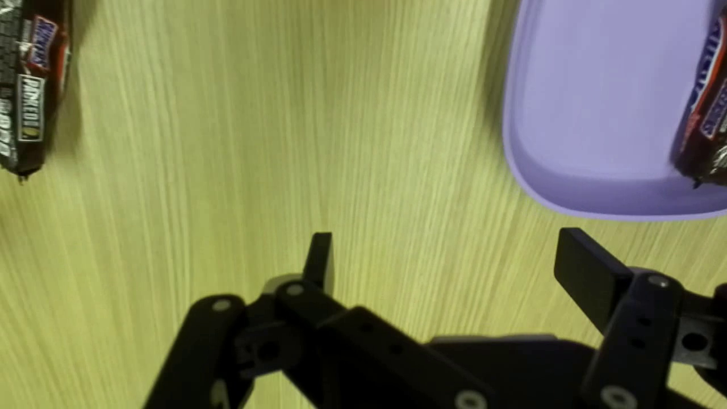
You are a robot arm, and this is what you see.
- depth of pixel (457, 289)
I need it in cm. Return JSON.
- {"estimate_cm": 31.6}
- The purple plate seen at (590, 101) to pixel (176, 203), how far, in cm? Return JSON.
- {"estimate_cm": 27.3}
- From the camera, how far is pixel (176, 203), in cm? Return JSON.
- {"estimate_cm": 28.2}
- What's the z-distance of the purple plate seen at (590, 101) from the camera, in cm? Return JSON.
- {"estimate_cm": 24.9}
- Tell me how far into the scene pixel (305, 205) sits, measured from the camera. I need it in cm. Return JSON.
- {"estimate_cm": 28.3}
